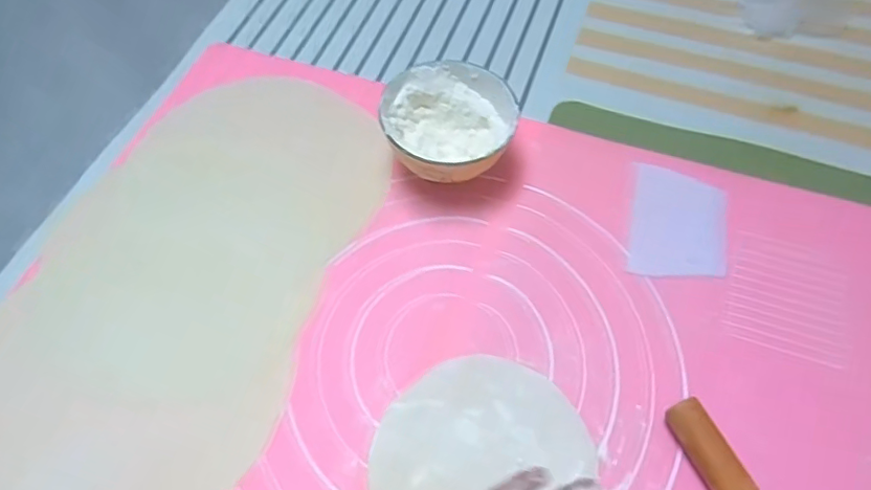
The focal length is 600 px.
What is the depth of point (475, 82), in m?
0.503
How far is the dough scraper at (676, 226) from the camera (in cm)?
51.4
